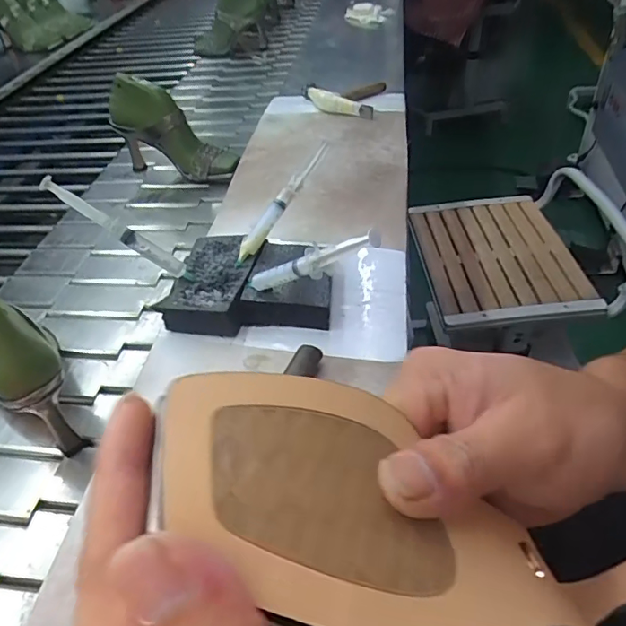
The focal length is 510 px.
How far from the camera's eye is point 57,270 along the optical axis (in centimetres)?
72.0

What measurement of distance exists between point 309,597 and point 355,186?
0.623 m

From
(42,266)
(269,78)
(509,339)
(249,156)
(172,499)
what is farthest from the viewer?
(269,78)

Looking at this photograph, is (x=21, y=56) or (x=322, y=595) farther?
(x=21, y=56)

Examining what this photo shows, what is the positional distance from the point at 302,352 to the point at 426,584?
309 millimetres

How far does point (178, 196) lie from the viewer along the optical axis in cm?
84.8

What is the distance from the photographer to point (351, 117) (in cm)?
85.7

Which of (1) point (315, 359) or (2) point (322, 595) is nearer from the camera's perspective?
(2) point (322, 595)

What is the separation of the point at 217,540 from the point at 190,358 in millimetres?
361

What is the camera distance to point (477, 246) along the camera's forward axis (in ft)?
3.335

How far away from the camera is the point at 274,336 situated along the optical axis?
0.506 meters

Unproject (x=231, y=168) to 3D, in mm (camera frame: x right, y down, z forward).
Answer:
(-137, -245, 860)

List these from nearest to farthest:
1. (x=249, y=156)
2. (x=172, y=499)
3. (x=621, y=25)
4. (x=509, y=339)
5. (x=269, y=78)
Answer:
(x=172, y=499) < (x=249, y=156) < (x=509, y=339) < (x=269, y=78) < (x=621, y=25)

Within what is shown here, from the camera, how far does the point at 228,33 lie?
1398mm

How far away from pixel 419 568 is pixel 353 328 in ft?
1.156

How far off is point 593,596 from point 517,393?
11.9 cm

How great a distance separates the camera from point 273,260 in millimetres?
541

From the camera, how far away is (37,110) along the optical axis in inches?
49.13

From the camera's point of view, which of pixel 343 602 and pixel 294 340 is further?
pixel 294 340

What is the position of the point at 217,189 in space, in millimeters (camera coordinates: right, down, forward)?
(-159, -206, 850)

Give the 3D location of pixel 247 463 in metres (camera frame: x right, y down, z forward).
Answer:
(-0.019, 0.045, 0.152)

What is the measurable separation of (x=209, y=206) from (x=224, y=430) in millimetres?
711

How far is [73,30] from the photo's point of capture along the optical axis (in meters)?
1.574
